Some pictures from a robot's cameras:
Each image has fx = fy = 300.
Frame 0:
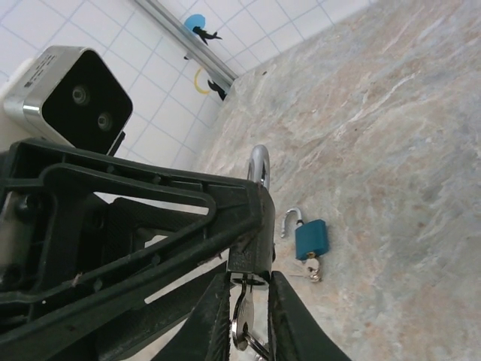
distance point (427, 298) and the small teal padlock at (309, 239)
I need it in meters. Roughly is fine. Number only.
0.12
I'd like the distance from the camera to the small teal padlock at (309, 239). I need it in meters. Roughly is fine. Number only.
0.31
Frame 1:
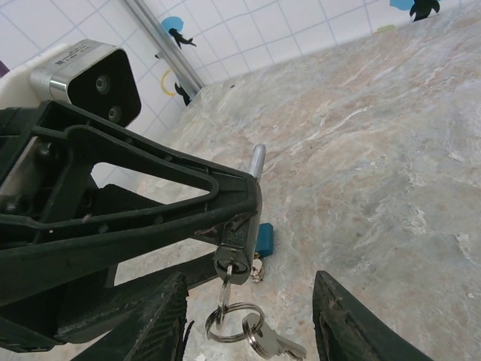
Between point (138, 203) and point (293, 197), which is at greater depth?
point (293, 197)
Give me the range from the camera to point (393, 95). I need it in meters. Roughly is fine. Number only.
0.37
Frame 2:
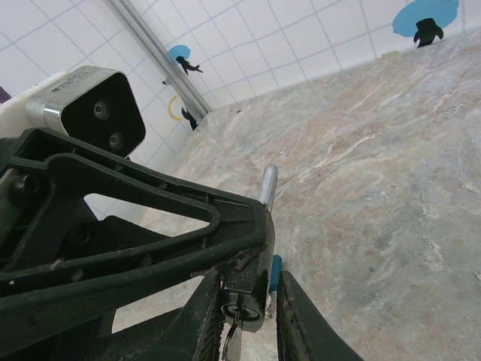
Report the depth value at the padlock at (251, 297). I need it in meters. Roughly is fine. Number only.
0.08
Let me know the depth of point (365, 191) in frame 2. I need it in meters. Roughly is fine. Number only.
0.33
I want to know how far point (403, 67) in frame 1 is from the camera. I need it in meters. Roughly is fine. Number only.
0.40
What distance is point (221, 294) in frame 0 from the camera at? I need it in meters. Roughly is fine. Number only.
0.08
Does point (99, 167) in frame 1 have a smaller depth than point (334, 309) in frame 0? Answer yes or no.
no
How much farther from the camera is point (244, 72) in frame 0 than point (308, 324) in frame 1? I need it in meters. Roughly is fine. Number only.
0.57
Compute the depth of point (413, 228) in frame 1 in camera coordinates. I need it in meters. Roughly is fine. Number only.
0.25
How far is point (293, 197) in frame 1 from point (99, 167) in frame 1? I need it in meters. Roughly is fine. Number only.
0.50
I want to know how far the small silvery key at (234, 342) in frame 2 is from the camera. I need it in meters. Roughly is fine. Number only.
0.08
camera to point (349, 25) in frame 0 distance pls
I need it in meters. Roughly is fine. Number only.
0.51
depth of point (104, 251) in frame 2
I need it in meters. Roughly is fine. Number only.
0.12
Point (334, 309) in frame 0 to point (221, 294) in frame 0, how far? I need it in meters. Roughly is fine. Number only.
0.23
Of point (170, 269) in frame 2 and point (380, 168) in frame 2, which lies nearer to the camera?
point (170, 269) in frame 2
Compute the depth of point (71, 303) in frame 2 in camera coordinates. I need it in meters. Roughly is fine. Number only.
0.06
